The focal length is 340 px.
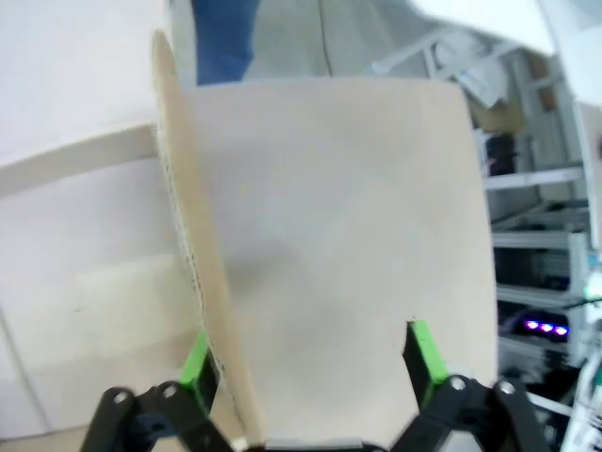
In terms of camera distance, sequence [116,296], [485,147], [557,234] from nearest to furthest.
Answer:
[116,296] < [557,234] < [485,147]

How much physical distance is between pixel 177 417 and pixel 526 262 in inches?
75.86

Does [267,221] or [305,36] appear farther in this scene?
[305,36]

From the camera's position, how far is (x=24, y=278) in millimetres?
250

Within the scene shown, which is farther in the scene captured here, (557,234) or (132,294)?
(557,234)

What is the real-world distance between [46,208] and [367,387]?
41.4cm

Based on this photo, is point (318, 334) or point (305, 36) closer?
point (318, 334)

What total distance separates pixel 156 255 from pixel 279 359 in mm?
169

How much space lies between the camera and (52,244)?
262mm

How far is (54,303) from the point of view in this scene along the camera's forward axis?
0.859 ft

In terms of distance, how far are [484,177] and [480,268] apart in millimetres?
1194

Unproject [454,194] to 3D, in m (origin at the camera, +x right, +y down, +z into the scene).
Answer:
(0.217, -0.058, 0.451)

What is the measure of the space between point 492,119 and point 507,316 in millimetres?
1026

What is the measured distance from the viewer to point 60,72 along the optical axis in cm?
25.6

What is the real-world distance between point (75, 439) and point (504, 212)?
198.2cm

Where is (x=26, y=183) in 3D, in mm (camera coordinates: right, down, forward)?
(-244, -46, 230)

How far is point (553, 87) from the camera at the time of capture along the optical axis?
182.3 cm

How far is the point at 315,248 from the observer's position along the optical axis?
36.7 cm

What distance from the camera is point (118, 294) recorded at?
0.942ft

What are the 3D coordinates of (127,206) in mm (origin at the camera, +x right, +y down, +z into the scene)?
(-163, -26, 290)

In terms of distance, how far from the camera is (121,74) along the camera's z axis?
28.2 cm

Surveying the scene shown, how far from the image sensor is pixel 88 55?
0.266 meters

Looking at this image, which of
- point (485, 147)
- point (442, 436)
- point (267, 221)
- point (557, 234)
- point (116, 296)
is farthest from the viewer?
point (485, 147)
